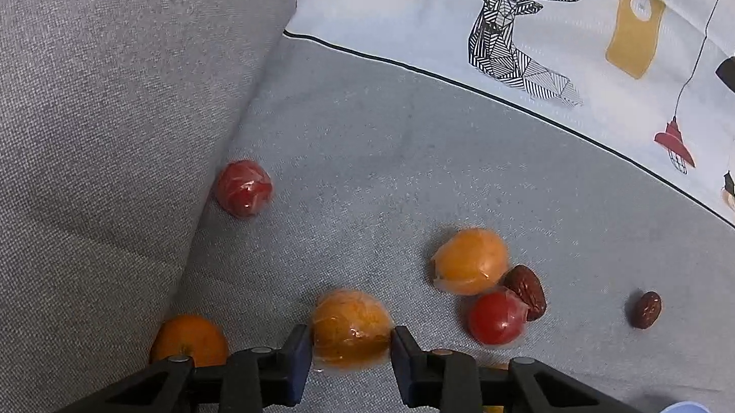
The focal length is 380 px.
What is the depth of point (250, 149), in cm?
23.1
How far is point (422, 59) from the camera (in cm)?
29.4
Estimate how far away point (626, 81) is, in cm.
31.1
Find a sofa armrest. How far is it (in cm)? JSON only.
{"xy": [85, 107], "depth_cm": 11.0}
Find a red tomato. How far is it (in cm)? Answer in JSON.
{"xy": [497, 318], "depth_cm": 18.8}
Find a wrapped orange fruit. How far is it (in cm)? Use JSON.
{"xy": [352, 328], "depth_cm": 15.2}
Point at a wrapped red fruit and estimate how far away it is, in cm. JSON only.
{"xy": [243, 188], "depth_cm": 19.5}
